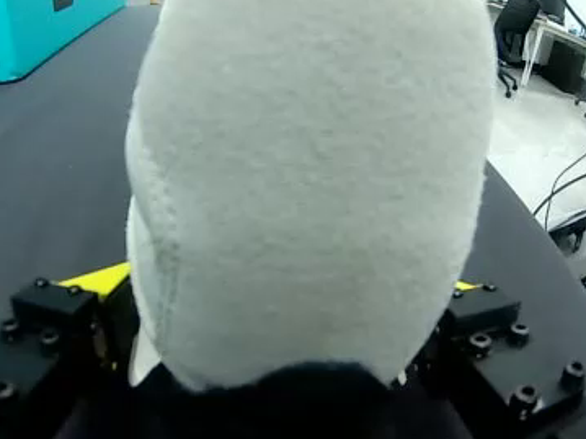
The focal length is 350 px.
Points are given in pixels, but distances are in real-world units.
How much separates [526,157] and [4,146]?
7.651ft

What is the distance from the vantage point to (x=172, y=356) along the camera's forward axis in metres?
0.06

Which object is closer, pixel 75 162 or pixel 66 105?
pixel 75 162

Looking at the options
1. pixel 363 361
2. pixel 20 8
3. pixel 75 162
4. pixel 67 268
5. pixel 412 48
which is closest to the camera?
pixel 412 48

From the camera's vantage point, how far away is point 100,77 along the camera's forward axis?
25.9cm

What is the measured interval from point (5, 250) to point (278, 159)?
0.508ft

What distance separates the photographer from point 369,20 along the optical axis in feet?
0.12

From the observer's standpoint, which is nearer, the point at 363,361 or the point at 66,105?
the point at 363,361

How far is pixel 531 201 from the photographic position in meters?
1.45

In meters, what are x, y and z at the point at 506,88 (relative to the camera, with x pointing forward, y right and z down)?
(2.494, 1.959, -1.044)

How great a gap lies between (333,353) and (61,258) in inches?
5.05

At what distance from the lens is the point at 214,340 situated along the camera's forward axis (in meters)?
0.06

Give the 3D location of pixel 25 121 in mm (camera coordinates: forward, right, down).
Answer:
(195, -203, -64)

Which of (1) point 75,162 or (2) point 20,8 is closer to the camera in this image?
(1) point 75,162

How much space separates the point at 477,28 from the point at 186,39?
41 mm

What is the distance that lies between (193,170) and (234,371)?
38mm

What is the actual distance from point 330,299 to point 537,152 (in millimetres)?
2462

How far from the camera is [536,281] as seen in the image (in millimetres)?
148

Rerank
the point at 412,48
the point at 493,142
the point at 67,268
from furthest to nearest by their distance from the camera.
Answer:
1. the point at 493,142
2. the point at 67,268
3. the point at 412,48

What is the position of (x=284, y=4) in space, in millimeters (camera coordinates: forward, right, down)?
(35, -1, -25)

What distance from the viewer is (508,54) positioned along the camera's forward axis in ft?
7.67

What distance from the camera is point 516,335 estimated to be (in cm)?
6.7

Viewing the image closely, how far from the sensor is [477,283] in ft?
0.48
